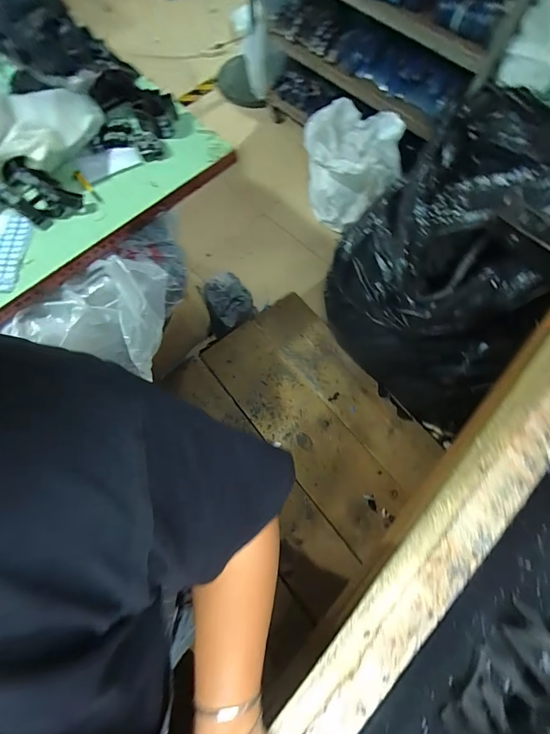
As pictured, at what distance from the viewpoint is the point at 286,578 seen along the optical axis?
1186 millimetres

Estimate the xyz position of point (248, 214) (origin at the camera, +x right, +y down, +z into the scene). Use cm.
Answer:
(-12.2, -69.4, 161.3)

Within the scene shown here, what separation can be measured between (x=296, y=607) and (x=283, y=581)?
0.294 feet

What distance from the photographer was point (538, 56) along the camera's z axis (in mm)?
1107

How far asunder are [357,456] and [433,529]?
94.4cm

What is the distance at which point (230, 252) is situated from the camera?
1.707 metres

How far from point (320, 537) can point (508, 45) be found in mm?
1739

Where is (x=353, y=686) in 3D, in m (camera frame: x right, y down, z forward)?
(0.086, 0.351, 0.388)

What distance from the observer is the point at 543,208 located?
68.4 cm

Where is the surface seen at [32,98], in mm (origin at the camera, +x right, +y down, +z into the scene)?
(-586, -649, 855)

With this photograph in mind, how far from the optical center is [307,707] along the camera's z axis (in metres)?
0.351

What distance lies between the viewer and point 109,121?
92.3cm

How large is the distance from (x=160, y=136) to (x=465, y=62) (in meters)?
1.065

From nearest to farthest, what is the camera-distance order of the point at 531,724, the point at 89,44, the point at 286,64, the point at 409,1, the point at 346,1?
the point at 531,724
the point at 89,44
the point at 346,1
the point at 409,1
the point at 286,64

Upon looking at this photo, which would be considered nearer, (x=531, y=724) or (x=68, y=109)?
(x=531, y=724)

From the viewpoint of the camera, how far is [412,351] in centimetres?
110.0

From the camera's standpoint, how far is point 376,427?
138.5cm

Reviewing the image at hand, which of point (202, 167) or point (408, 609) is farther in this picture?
point (202, 167)

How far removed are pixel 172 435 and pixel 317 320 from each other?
1.342 meters

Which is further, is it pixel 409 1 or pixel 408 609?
pixel 409 1

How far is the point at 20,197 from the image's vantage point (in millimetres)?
843

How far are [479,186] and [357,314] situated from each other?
475mm

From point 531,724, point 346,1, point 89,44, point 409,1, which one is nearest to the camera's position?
point 531,724
